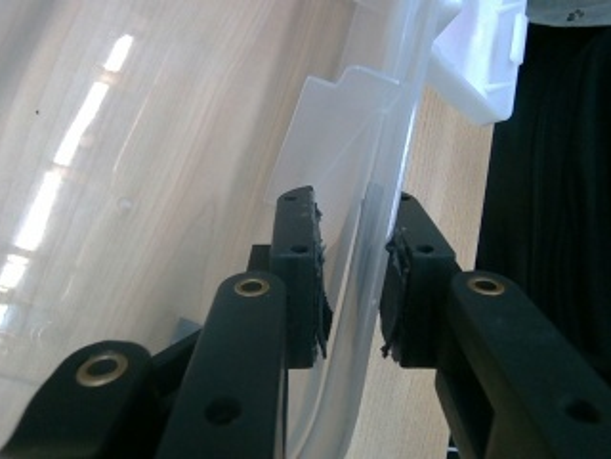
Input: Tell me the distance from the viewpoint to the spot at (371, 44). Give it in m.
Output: 0.212 m.
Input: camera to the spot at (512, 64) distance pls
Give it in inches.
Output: 5.4 in.
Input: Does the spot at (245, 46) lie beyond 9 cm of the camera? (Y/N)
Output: Y.
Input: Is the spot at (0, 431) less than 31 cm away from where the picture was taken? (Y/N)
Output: Y.
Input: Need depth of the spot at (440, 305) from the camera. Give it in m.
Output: 0.083 m.
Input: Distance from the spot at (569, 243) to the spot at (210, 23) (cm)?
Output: 21.0 cm.
